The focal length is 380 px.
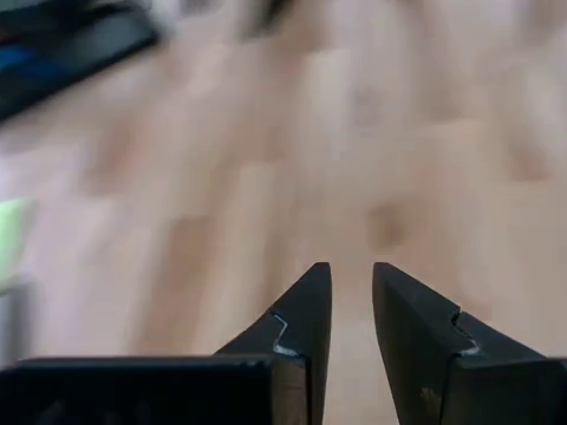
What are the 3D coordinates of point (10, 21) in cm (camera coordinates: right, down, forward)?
(-25.1, -17.6, 38.0)

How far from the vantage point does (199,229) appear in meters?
0.269

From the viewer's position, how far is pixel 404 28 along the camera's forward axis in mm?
387

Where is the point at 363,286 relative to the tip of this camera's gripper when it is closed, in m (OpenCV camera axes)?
(0.027, 0.025, 0.121)

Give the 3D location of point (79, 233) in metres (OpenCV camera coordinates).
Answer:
(-0.140, 0.014, 0.280)

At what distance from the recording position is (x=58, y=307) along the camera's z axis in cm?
24.8

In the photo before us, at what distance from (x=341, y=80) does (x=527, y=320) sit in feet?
0.814

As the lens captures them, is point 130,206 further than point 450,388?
Yes

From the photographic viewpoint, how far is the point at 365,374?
0.654 ft

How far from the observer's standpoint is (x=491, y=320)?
0.206 m

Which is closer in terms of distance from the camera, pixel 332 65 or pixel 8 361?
pixel 8 361

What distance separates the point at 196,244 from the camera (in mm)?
262

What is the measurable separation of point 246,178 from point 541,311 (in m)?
0.212

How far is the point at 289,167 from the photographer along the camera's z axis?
0.962 ft

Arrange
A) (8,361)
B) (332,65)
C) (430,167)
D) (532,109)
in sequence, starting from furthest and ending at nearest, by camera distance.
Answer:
1. (332,65)
2. (532,109)
3. (430,167)
4. (8,361)

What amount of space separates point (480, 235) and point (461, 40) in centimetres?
23.1

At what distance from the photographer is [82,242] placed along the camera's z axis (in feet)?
0.904

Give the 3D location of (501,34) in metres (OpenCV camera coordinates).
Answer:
(0.219, -0.179, 0.362)

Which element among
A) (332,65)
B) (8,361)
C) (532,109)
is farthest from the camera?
(332,65)

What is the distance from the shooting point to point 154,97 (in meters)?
0.364

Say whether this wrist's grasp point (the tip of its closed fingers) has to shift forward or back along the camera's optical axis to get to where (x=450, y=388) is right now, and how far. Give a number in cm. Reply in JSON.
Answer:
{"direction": "back", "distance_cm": 5.2}

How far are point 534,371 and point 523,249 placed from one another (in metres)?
0.229

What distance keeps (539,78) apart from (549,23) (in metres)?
0.100

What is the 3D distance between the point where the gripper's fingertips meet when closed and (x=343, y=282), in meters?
0.127

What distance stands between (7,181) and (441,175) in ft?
1.094

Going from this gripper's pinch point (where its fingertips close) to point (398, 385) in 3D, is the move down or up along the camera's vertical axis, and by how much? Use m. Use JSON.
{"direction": "down", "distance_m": 0.018}

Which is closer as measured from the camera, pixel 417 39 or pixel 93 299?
pixel 93 299
